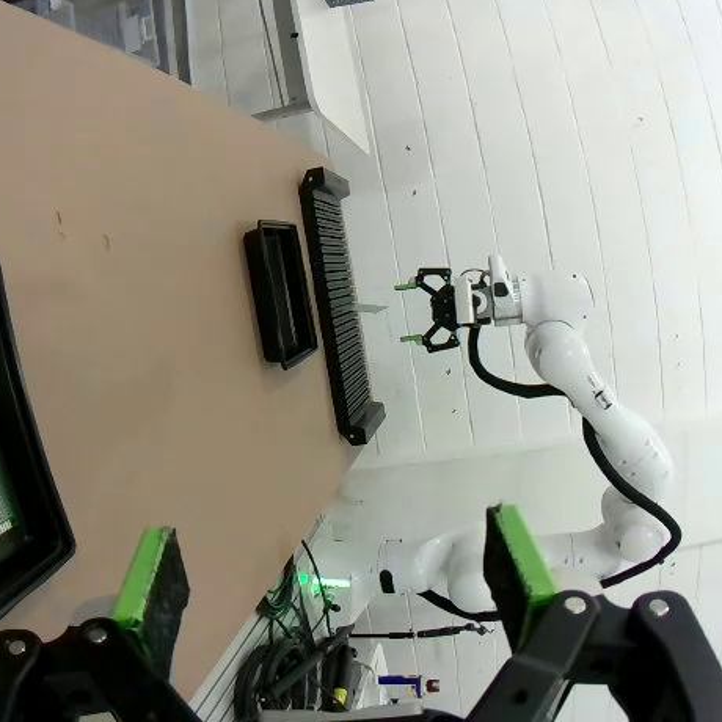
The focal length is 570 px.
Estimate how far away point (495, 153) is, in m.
1.930
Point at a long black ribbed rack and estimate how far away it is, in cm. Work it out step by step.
Position in the image: (360, 415)
Endpoints: (319, 169), (364, 443)
Size in pixels = √((364 − 319)² + (443 − 169)²) = 278 px
Physical size ≈ 47.0 cm
Depth = focal length × physical size ÷ size in pixels = 570 × 47.0 ÷ 278 = 96.4 cm
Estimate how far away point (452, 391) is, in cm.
214.0
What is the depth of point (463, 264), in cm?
204.6
